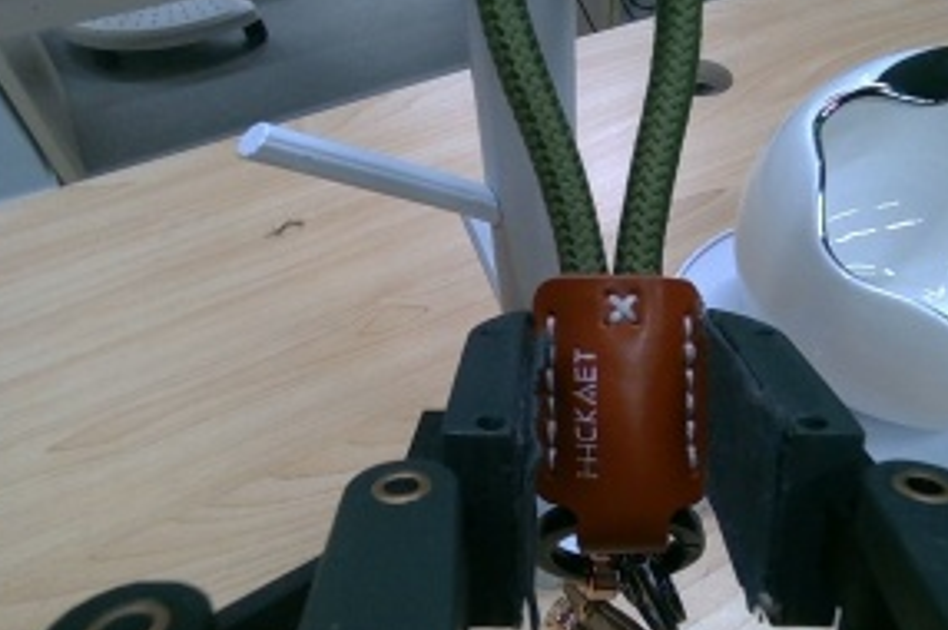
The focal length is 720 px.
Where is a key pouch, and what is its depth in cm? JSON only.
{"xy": [621, 436], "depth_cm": 9.3}
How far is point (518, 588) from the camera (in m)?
0.079
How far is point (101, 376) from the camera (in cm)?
30.0
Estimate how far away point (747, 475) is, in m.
0.085
